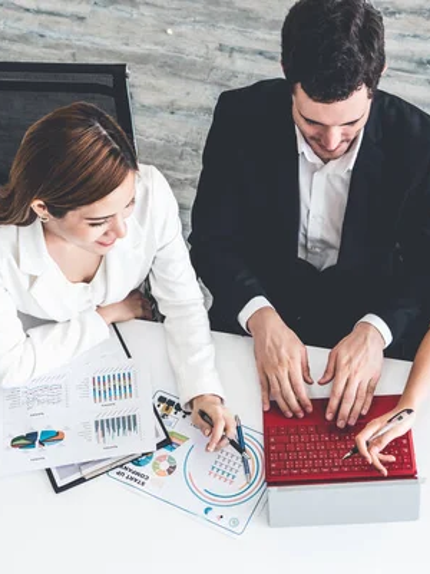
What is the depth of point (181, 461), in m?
1.561
